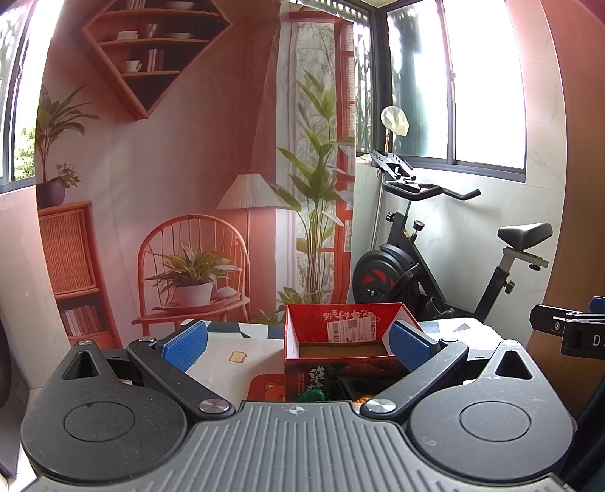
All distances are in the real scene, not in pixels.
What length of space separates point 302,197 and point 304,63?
517 millimetres

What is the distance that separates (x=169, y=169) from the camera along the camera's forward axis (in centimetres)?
75.2

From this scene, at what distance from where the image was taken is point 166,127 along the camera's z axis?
70.8 centimetres

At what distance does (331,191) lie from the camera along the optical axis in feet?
3.48

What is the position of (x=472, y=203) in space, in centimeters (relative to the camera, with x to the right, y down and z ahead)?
(81.6, -24.5, 111.8)

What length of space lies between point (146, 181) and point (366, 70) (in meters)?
1.53

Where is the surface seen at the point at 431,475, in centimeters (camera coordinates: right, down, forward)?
(2.5, 4.1, 3.6)

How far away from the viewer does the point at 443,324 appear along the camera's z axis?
0.76m

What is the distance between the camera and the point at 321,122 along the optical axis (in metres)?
0.96

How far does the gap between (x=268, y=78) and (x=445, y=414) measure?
100.5 cm

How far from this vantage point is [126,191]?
699mm

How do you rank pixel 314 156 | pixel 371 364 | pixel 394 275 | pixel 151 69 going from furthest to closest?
pixel 394 275, pixel 314 156, pixel 151 69, pixel 371 364

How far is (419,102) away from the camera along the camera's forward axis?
140.4 cm

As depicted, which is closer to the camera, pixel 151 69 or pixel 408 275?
pixel 151 69

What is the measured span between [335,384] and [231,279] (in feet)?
2.00

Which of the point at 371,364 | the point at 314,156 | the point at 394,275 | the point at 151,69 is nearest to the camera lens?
the point at 371,364

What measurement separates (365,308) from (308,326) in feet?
0.46

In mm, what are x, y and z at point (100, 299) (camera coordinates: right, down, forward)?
(-619, 139, 724)

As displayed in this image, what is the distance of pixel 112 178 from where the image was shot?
66.5 centimetres

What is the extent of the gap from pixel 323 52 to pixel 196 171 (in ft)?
2.25

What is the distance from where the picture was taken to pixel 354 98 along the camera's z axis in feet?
3.31

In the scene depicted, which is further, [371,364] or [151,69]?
[151,69]
